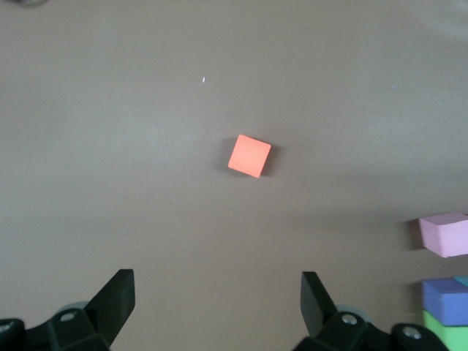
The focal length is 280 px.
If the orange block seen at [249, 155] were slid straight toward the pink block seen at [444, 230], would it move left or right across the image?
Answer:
Right
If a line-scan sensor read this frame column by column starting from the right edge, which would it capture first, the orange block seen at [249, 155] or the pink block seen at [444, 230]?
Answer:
The pink block
